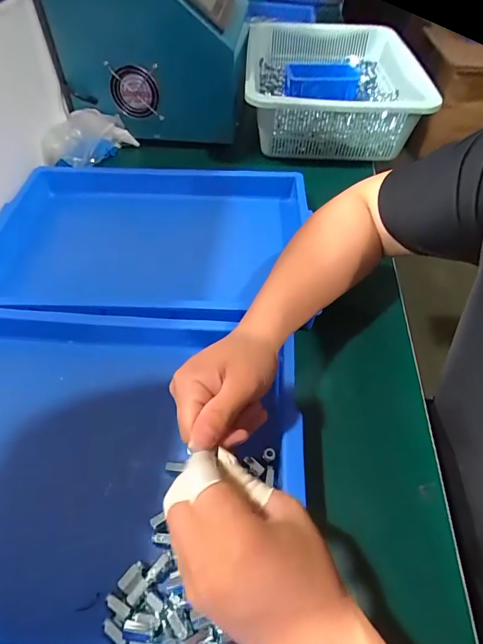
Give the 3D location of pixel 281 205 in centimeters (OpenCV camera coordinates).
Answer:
(6.7, -19.3, 62.6)

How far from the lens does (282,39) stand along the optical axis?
0.835 meters

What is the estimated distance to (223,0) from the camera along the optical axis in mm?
636

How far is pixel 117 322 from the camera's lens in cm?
40.6

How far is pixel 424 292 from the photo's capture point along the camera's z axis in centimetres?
126.7

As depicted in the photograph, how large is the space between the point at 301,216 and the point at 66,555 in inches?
22.07

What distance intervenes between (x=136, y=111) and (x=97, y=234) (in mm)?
232

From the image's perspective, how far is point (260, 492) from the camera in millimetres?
249

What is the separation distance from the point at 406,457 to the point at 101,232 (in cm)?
59.3

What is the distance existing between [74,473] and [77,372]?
0.359 ft

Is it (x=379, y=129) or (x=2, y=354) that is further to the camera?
(x=379, y=129)

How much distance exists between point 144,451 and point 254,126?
63.0 cm

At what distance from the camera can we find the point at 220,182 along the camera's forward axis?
592 millimetres

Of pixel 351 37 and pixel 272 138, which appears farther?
pixel 351 37

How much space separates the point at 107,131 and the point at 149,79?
0.118 metres

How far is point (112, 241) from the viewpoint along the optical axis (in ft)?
2.262

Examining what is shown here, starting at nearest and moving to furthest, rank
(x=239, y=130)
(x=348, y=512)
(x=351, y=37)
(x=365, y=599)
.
(x=365, y=599), (x=348, y=512), (x=239, y=130), (x=351, y=37)

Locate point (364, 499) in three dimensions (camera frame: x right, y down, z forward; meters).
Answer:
(0.117, 0.168, 0.357)

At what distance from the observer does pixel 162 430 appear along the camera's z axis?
374mm

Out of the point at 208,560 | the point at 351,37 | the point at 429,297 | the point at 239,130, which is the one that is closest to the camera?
the point at 208,560

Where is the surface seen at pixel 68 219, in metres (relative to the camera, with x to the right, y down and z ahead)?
(-0.301, -0.178, 0.655)

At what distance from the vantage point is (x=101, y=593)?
29.1 cm

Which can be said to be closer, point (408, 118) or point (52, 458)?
point (52, 458)
